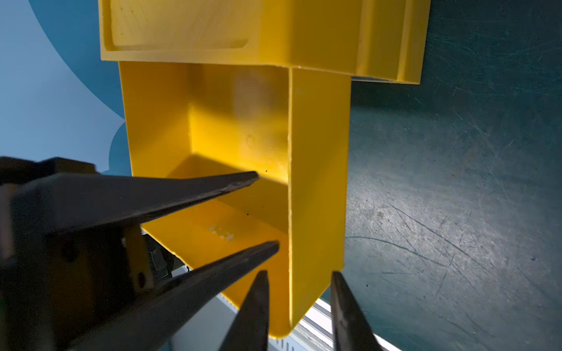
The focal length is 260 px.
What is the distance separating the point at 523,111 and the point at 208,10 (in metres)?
0.259

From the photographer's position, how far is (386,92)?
280 millimetres

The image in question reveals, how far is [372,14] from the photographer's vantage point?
0.428ft

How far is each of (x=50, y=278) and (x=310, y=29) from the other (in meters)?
0.118

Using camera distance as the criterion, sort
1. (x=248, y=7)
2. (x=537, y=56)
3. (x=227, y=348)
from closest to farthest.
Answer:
(x=227, y=348), (x=248, y=7), (x=537, y=56)

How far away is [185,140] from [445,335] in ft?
1.096

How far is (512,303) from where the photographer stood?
9.78 inches

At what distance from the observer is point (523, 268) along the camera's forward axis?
23.7cm

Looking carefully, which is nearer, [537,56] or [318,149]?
[318,149]

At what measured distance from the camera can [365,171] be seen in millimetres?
315

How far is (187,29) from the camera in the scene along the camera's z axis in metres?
0.126

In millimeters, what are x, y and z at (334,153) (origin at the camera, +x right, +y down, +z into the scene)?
(30, -12, 143)

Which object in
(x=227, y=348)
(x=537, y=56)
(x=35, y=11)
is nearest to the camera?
(x=227, y=348)

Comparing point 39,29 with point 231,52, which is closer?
point 231,52

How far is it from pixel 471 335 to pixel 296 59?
322 millimetres

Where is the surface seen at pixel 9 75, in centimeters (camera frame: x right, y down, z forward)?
(-55.7, -19.4, 54.7)

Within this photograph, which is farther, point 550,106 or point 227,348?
point 550,106

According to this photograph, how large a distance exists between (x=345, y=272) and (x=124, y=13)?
0.348 meters

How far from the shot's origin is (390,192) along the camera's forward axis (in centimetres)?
30.0

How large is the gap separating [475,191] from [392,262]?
118 mm

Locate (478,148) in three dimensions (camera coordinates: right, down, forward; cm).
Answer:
(18.5, -2.4, 23.8)

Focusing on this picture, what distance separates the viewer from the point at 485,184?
9.47 inches

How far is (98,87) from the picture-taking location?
0.654 metres
